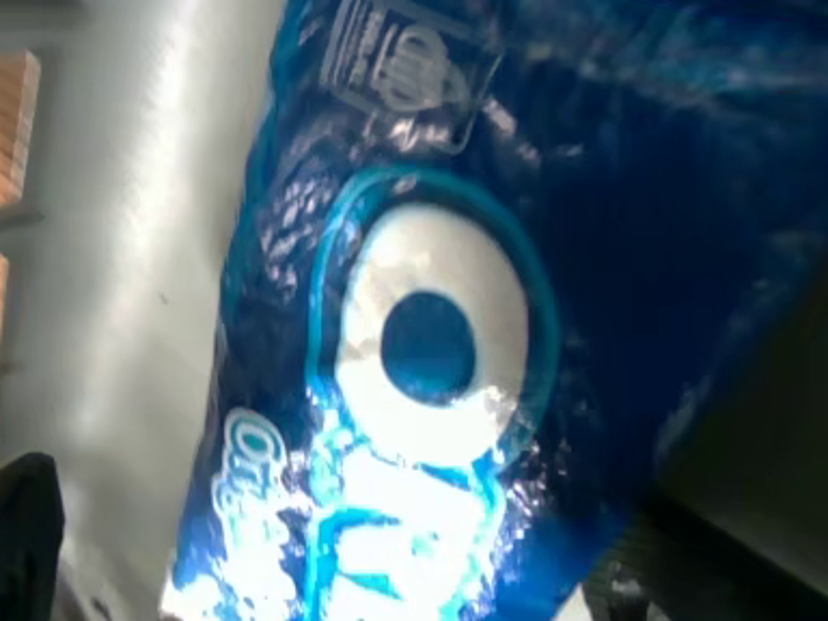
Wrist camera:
the blue Oreo pack horizontal side vs hand - Right.
the blue Oreo pack vertical misalignment, end effector frame - Up: 5.6 centimeters.
